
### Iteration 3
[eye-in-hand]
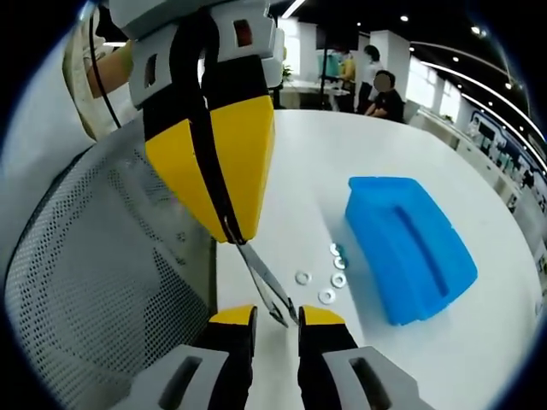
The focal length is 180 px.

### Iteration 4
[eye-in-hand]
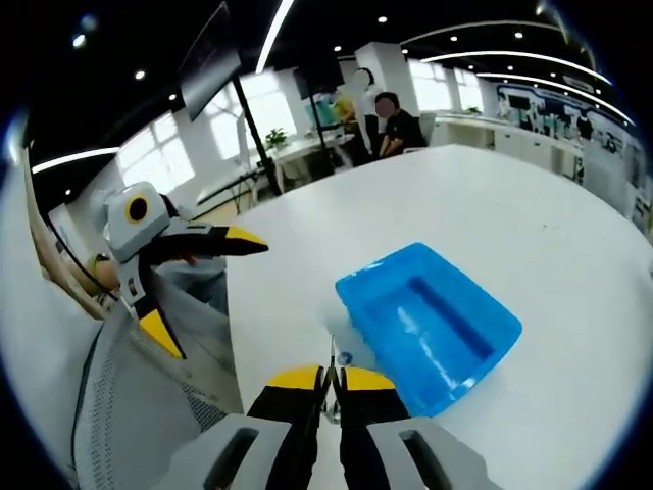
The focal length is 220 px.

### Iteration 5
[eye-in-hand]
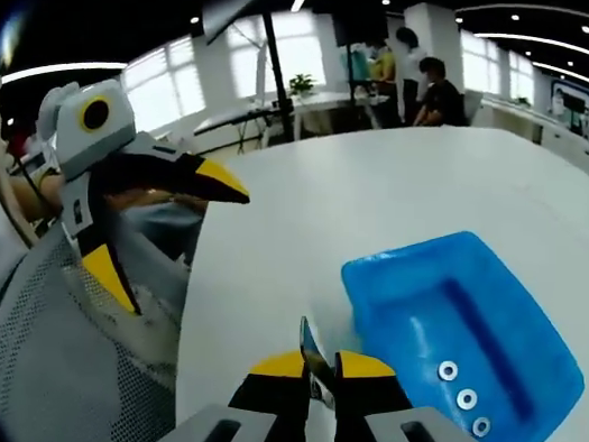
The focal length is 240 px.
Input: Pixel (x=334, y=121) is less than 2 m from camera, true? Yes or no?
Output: No
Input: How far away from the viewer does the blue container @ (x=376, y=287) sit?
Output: About 0.172 m
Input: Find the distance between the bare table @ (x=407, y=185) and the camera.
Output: About 0.353 m
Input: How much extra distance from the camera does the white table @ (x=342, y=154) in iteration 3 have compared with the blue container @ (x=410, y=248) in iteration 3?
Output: About 0.169 m
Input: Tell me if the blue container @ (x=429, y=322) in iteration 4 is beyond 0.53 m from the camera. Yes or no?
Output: No
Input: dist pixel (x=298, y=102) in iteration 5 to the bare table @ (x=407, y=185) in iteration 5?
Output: About 1.932 m
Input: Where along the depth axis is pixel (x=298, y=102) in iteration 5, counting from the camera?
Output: About 1.984 m
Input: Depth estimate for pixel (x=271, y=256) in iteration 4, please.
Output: About 0.421 m
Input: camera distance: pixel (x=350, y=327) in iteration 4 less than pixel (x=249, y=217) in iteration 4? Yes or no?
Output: Yes
